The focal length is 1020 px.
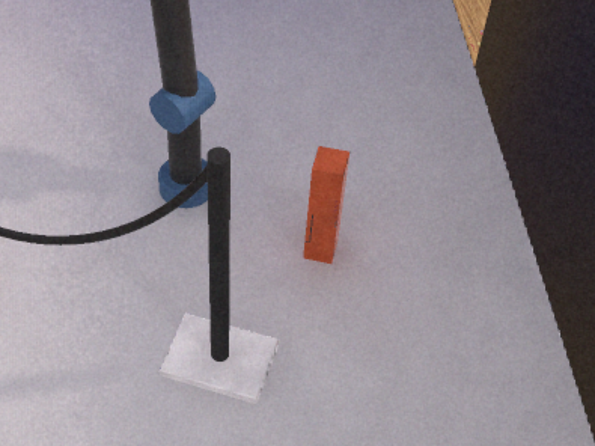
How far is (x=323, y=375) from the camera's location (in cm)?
127.1

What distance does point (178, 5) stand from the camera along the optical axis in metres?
1.204

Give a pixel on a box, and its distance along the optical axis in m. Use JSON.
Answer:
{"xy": [326, 204], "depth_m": 1.300}

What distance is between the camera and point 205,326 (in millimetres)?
1291

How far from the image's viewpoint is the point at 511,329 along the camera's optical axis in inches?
52.57

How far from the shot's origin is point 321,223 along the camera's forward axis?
133.0 centimetres

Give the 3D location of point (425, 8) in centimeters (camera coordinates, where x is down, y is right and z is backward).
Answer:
(-36.0, 21.2, -175.8)

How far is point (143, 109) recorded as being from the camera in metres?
1.567

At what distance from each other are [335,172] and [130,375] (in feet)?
1.176

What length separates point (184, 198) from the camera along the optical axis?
105.1 centimetres

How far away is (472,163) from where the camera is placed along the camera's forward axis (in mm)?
1526

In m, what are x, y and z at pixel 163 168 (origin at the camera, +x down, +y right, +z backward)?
(-0.079, -0.191, -1.440)
